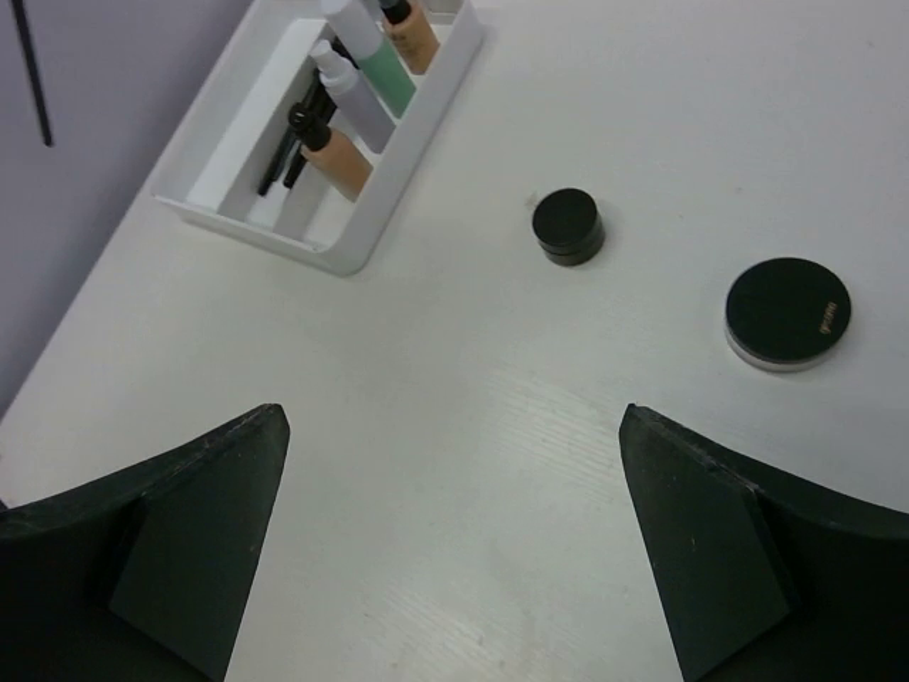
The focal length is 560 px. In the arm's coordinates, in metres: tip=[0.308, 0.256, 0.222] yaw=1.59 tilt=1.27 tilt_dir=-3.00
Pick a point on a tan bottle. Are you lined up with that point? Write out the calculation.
Tan bottle: at (330, 149)
Spot straight below the gripper: (593, 501)
Offset right in the picture ≈ -0.163 m
Offset up in the picture ≈ 0.261 m
Picture right, in the arm's axes = (cos(yaw), sin(yaw)) = (cos(1.59), sin(1.59)) = (-0.019, 1.000)
Picture up, in the arm's axes = (-sin(yaw), cos(yaw)) = (-1.000, -0.019)
Move = offset right · picture right + offset up · picture up = -0.163 · (-0.019, 1.000) + 0.261 · (-1.000, -0.019) = (-0.258, -0.168) m
Target = tip + move = (0.308, 0.256) + (-0.258, -0.168) = (0.050, 0.088) m
Length of the move = √((-0.258)² + (-0.168)²) = 0.308 m
Lined up (within 0.02 m)? 0.308 ≥ 0.02, so no
